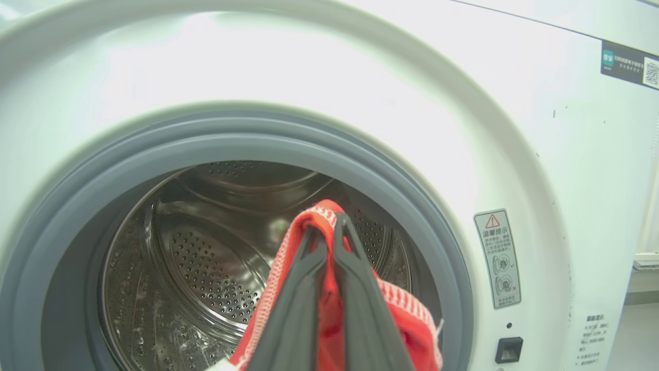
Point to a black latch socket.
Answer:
[508, 350]

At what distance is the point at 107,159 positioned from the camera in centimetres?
16.1

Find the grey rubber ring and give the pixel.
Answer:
(421, 206)

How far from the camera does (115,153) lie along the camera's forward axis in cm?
16.1
